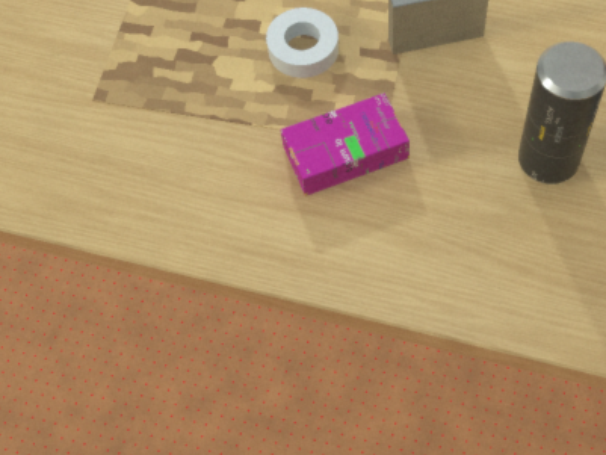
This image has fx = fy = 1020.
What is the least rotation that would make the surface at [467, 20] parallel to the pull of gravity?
0 degrees
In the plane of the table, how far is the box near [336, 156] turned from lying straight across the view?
21 degrees
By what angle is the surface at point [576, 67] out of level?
0 degrees
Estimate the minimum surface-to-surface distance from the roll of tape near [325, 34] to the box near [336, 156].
59 millimeters
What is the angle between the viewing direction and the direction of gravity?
28 degrees
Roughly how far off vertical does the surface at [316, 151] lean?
90 degrees
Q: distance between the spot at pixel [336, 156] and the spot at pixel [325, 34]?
135 millimeters
